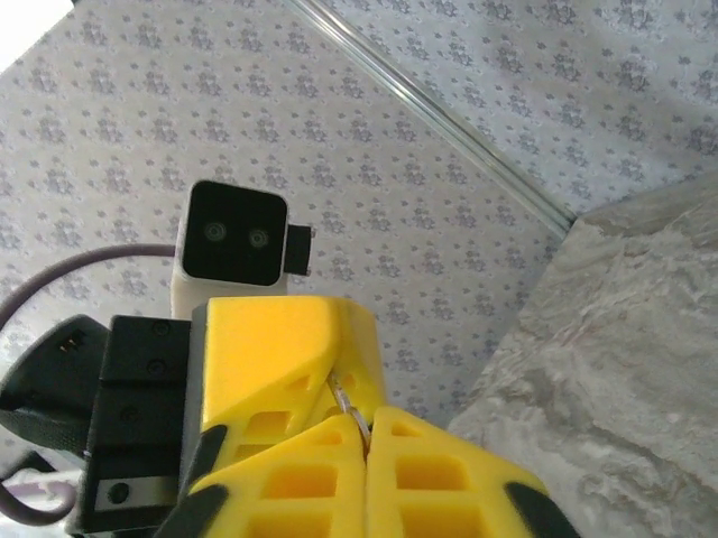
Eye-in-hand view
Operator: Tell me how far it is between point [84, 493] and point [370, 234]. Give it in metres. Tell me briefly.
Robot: Just about 0.697 meters.
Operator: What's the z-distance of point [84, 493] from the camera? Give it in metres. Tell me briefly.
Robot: Estimated at 0.133 meters.
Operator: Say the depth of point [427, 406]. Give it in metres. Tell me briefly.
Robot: 0.795 meters or so.
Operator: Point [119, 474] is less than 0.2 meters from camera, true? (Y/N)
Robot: Y
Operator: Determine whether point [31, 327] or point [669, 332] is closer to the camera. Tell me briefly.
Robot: Point [669, 332] is nearer the lens.
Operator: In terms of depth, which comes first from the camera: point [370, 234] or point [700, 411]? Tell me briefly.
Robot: Point [700, 411] is closer.
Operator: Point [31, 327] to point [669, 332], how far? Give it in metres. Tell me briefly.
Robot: I get 0.872 meters.
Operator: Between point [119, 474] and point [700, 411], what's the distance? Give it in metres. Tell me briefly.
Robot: My estimate is 0.443 meters.
